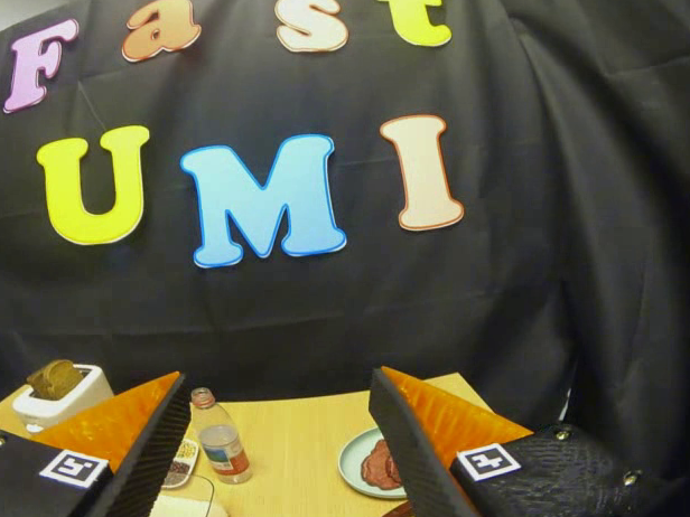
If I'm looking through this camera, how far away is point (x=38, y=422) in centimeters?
37.2 centimeters

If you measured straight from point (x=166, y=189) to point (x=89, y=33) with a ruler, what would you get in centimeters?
61.3 centimeters

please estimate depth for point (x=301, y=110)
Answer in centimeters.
78.5 centimeters

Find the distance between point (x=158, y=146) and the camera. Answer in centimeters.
72.8 centimeters

